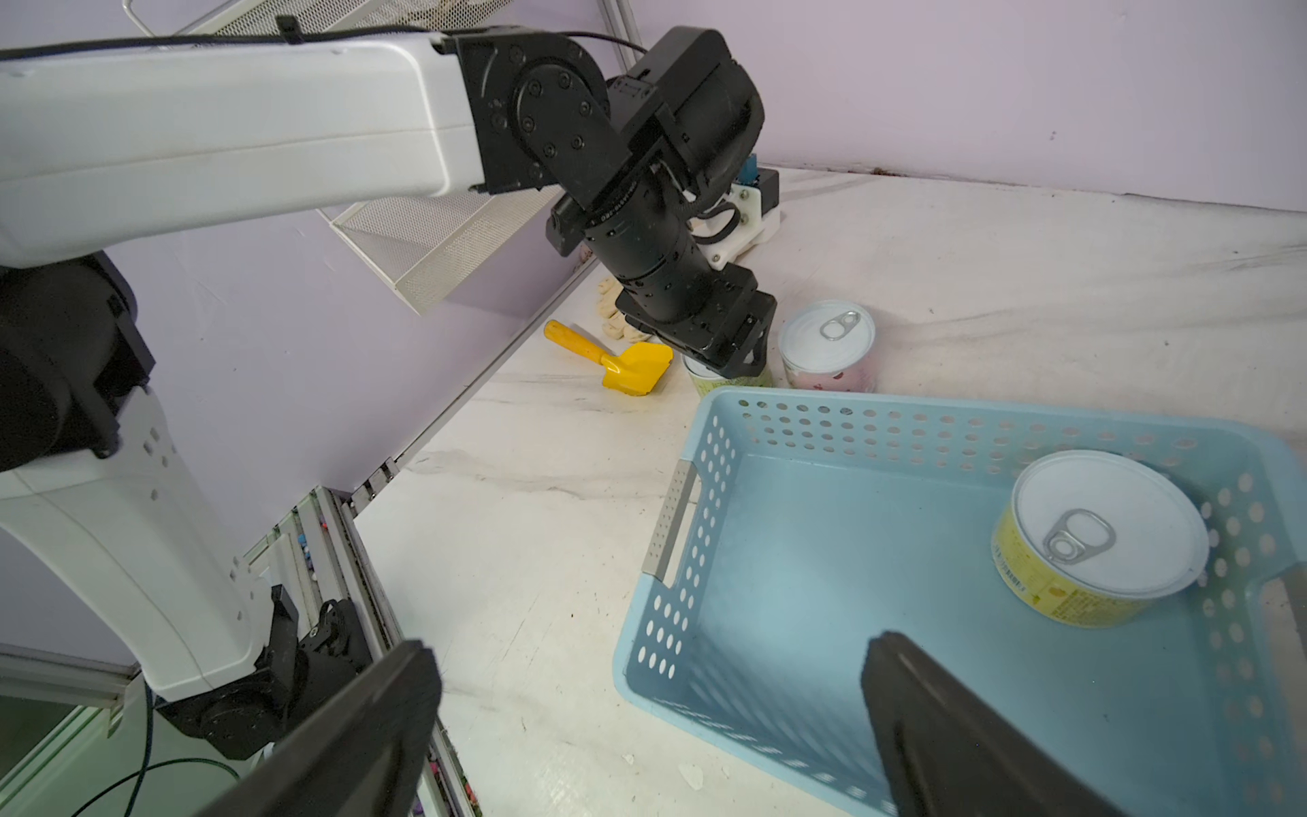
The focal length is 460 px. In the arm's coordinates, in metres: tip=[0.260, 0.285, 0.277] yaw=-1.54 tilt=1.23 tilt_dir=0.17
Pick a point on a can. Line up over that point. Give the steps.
Can: at (1100, 534)
Where the gripper would land: (784, 765)
Error right in the picture ≈ 0.176 m
Error up in the picture ≈ 0.087 m
Picture right, in the arm's axes = (cos(yaw), sin(yaw)) = (cos(-1.54), sin(-1.54)) = (0.031, -1.000)
Picture up, in the arm's axes = (-sin(yaw), cos(yaw)) = (1.000, 0.031)
Move = error right × picture right + error up × picture up = 0.176 × (0.031, -1.000) + 0.087 × (1.000, 0.031) = (0.092, -0.173) m
Target = tip + move = (0.260, 0.285) + (0.092, -0.173) = (0.352, 0.112) m
Distance to move = √(0.092² + (-0.173)²) = 0.196 m
Lined up before moving (within 0.02 m)? 0.196 ≥ 0.02, so no
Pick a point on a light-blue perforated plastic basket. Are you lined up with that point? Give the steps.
Light-blue perforated plastic basket: at (841, 517)
Where the gripper would land: (784, 765)
Error right in the picture ≈ 0.060 m
Error up in the picture ≈ 0.147 m
Picture right, in the arm's axes = (cos(yaw), sin(yaw)) = (cos(-1.54), sin(-1.54)) = (0.031, -1.000)
Picture up, in the arm's axes = (-sin(yaw), cos(yaw)) = (1.000, 0.031)
Move = error right × picture right + error up × picture up = 0.060 × (0.031, -1.000) + 0.147 × (1.000, 0.031) = (0.149, -0.055) m
Target = tip + move = (0.260, 0.285) + (0.149, -0.055) = (0.409, 0.230) m
Distance to move = √(0.149² + (-0.055)²) = 0.159 m
Lined up (within 0.02 m)? 0.159 ≥ 0.02, so no
